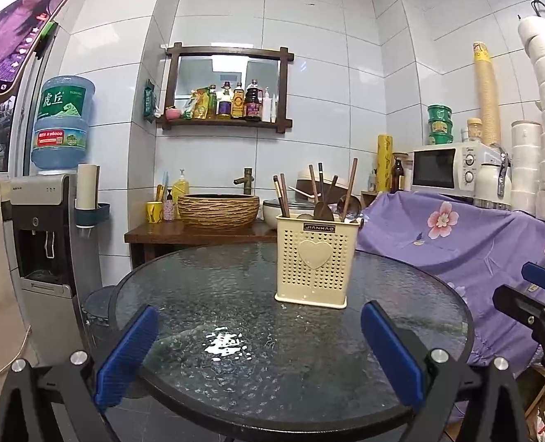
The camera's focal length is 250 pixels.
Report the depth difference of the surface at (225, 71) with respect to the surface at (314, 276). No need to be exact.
The surface at (225, 71) sits 913 millimetres further back.
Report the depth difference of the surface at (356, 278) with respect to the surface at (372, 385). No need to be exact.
The surface at (356, 278) sits 358 millimetres further back.
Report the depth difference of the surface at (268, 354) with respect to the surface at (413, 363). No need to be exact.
The surface at (268, 354) sits 229 millimetres further back.
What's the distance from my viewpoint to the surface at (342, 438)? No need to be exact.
It's 165 millimetres away.
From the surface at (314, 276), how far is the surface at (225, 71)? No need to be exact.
Approximately 1420 millimetres.
